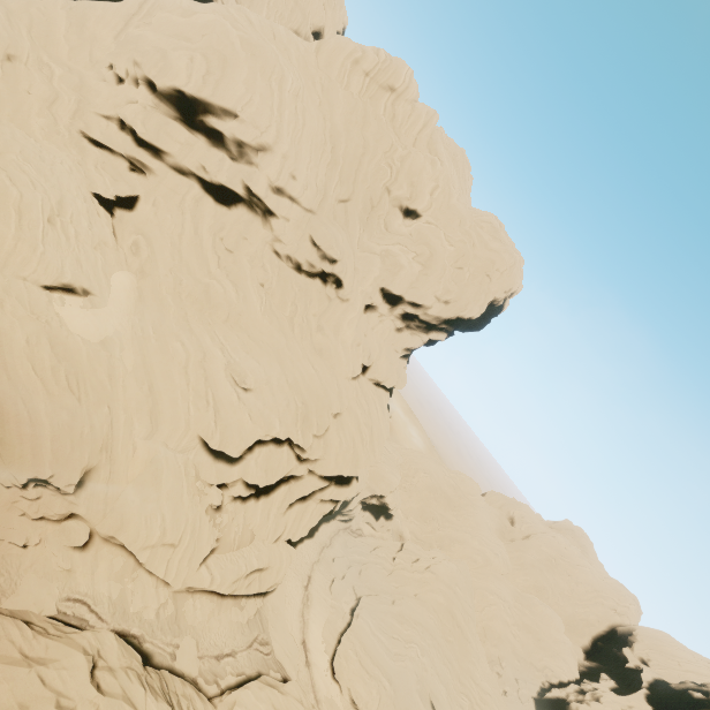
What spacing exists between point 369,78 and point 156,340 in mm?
34175

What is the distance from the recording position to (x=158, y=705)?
1738 centimetres

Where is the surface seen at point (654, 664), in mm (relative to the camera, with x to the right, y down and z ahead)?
(50152, 51876, 61770)

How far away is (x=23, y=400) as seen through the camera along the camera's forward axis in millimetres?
19431

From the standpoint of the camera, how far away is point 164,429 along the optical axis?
24.8 meters

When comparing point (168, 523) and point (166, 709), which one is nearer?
point (166, 709)

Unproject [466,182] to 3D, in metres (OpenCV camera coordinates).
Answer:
(17.47, -27.02, 58.44)

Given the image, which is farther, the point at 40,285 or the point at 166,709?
the point at 40,285

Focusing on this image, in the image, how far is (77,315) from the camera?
23.6 meters

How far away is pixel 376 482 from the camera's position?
2291 inches

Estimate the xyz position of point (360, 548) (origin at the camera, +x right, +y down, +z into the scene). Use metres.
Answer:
(0.80, 28.90, 54.84)

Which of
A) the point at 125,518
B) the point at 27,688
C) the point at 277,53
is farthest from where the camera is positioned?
the point at 277,53

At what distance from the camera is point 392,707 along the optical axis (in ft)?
122

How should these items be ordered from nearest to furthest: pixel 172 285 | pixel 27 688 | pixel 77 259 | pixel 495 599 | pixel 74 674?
1. pixel 27 688
2. pixel 74 674
3. pixel 77 259
4. pixel 172 285
5. pixel 495 599

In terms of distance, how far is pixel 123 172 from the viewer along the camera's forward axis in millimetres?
30544

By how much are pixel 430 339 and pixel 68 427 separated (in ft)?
108

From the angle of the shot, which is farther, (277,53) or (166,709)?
(277,53)

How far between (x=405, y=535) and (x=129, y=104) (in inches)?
3109

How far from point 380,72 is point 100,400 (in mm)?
40547

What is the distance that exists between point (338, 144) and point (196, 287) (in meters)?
19.3

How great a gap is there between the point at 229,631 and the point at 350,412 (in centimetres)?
2102

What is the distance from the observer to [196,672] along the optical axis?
25554 mm

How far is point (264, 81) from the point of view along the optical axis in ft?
97.6
